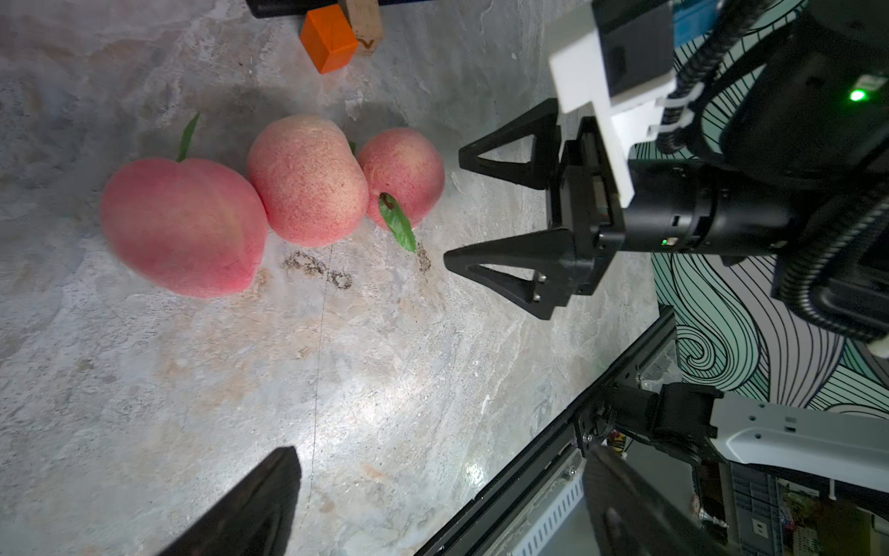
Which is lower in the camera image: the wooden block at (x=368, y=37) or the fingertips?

the fingertips

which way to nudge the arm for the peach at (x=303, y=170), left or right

left

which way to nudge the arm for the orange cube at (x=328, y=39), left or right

left

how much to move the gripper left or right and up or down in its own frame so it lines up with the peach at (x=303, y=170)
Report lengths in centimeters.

left by 8.5 centimeters, up by 5.9 centimeters

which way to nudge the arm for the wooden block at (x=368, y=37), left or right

left

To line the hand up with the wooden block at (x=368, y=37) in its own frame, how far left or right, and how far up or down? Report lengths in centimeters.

left by 5.8 centimeters, up by 14.3 centimeters

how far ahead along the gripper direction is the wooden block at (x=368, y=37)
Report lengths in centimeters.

25.9 centimeters

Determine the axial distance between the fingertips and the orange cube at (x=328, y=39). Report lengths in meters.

0.234 meters

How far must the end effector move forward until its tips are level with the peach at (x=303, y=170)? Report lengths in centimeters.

14.4 centimeters

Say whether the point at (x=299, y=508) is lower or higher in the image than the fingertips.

lower

